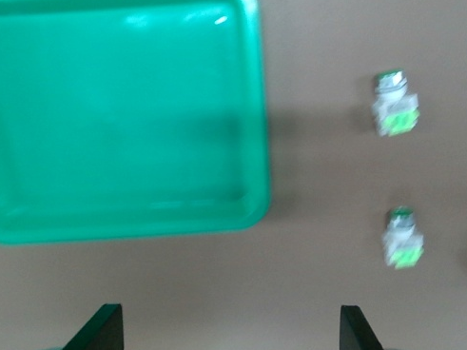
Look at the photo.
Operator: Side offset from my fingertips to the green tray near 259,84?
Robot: That's 1.3 centimeters to the right.
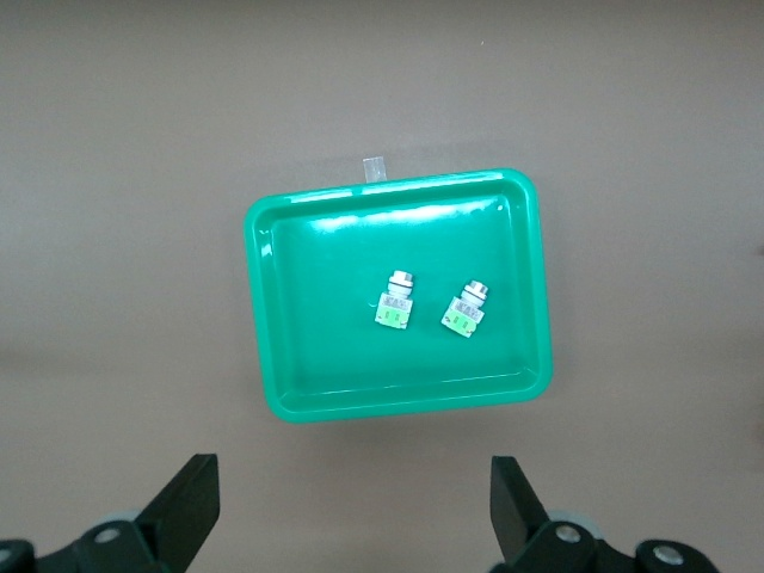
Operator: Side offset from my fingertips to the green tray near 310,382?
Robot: That's 8.1 centimeters to the left.
